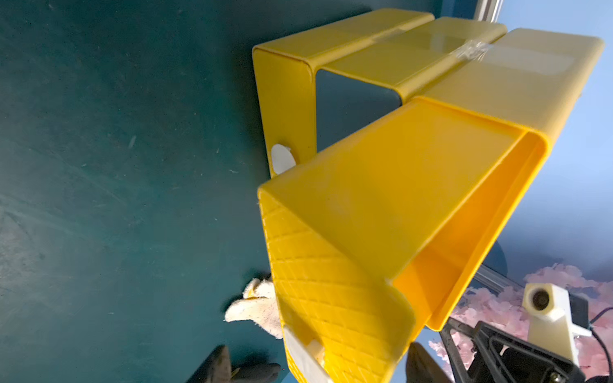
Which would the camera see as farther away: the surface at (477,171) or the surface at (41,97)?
the surface at (41,97)
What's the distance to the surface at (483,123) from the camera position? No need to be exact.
Estimated at 131 millimeters.
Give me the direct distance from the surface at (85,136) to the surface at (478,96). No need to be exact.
The distance is about 245 millimeters.
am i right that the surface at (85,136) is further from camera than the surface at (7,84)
Yes.
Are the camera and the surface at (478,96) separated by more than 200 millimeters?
No.
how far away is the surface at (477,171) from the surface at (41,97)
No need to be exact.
That's roughly 231 millimeters.
